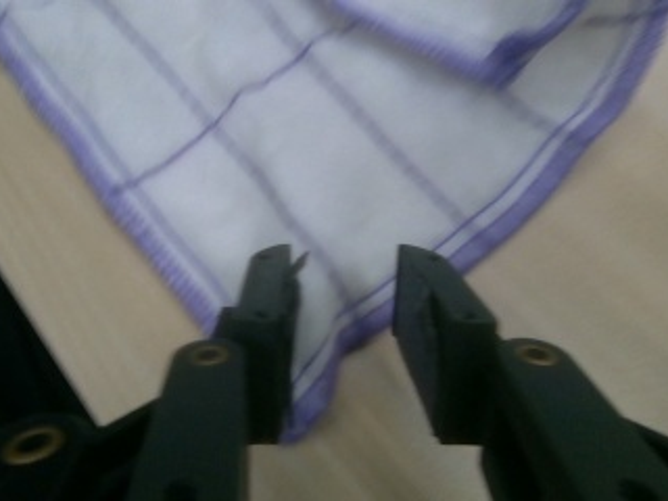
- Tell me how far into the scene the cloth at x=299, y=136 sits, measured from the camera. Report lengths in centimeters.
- 15.6 cm
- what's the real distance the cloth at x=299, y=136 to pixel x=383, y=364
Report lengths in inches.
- 3.2 in
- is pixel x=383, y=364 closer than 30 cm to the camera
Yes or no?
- yes
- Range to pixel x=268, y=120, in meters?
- 0.158 m
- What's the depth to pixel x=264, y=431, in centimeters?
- 7.4 cm
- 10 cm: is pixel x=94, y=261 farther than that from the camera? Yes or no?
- yes
